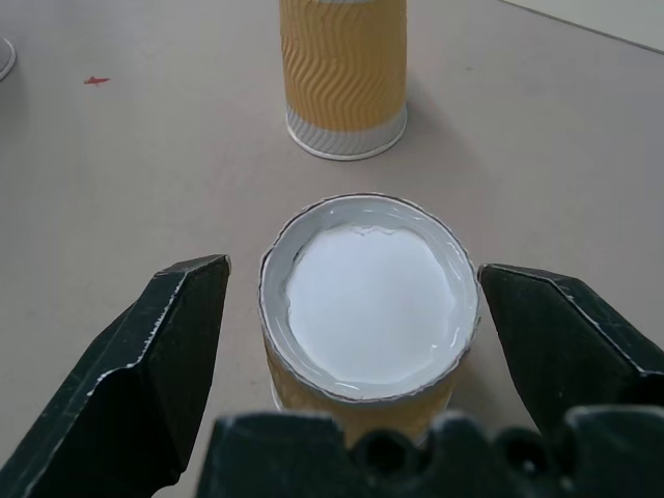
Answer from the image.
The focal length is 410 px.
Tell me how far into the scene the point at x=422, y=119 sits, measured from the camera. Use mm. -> About 241mm.
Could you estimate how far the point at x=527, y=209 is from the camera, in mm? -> That's 203mm.
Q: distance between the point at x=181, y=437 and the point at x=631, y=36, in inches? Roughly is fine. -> Straight line: 14in.
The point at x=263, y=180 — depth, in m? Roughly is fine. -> I'd estimate 0.22m.
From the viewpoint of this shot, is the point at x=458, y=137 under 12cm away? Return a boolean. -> False
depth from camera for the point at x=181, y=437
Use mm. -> Roughly 67mm.
